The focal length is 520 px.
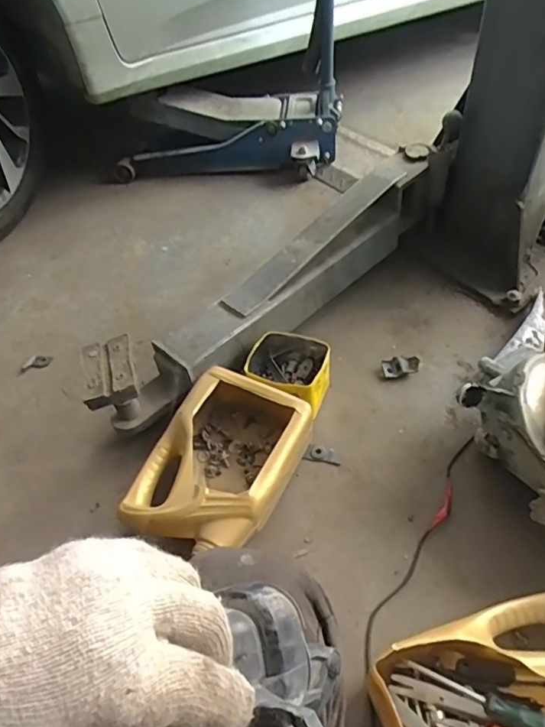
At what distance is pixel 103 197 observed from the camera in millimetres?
1504

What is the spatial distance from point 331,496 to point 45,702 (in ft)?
2.265

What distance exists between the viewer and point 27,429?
96.5cm

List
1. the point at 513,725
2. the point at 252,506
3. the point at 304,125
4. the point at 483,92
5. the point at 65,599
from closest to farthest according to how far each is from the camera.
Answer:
1. the point at 65,599
2. the point at 513,725
3. the point at 252,506
4. the point at 483,92
5. the point at 304,125

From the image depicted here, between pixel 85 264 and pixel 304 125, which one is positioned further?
pixel 304 125

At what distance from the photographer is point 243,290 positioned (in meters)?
0.955

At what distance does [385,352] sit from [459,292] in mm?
257

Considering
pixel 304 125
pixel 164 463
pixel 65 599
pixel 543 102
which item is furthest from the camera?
pixel 304 125

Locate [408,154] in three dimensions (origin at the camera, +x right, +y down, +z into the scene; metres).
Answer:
(0.308, -0.472, 1.164)

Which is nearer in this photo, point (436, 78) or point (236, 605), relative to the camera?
point (236, 605)

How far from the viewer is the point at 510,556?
0.742m

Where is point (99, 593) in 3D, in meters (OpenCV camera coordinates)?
(-0.063, 0.083, 0.187)

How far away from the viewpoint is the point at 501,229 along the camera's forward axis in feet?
3.572

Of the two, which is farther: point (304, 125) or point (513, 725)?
point (304, 125)

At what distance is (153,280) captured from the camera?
48.85 inches

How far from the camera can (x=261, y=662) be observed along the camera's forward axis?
0.253 m

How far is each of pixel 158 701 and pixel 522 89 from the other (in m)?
1.132

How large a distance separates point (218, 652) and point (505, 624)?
0.549 m

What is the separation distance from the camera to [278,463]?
77.1 cm

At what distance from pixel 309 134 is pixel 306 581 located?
4.511 feet

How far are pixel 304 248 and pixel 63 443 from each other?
58.6 centimetres

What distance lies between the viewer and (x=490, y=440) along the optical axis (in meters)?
0.820

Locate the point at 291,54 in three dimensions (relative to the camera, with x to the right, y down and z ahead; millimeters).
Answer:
(58, -933, 1552)
